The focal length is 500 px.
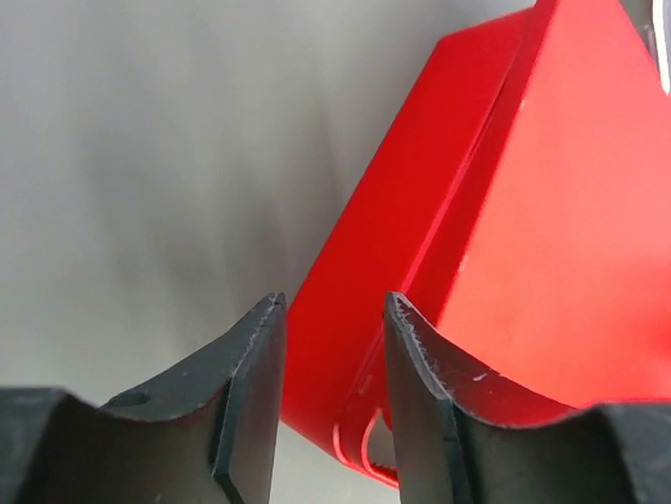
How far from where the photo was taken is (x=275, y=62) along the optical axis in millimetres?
189

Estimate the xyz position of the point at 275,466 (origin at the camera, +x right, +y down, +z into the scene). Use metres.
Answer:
(-0.024, 0.087, 0.205)

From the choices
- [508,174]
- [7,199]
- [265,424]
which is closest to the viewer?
[265,424]

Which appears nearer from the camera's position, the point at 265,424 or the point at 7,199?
the point at 265,424

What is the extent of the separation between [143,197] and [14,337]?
5.7cm

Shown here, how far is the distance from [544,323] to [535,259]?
0.025 meters

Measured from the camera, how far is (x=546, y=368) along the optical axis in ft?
0.619

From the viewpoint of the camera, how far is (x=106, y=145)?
15.7cm

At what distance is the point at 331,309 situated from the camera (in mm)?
177

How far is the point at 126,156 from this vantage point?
161mm

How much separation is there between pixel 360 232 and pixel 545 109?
0.080 metres

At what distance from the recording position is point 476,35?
0.215 metres

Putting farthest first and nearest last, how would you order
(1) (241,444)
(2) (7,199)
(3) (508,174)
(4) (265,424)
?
1. (3) (508,174)
2. (2) (7,199)
3. (4) (265,424)
4. (1) (241,444)

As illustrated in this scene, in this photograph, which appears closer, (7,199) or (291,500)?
(7,199)

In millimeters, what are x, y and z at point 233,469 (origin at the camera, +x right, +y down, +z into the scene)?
(-15, 32, 74)

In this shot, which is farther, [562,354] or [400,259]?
[562,354]

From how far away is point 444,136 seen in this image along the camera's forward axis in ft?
0.620

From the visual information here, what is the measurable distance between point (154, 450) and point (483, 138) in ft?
0.508

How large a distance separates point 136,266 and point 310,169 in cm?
7.7

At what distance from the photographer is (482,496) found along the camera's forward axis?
0.187 feet

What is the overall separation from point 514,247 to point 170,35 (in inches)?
5.38

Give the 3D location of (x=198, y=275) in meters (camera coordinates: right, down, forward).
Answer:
(-0.049, 0.008, 0.179)

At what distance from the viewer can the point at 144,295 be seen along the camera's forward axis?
0.552 ft
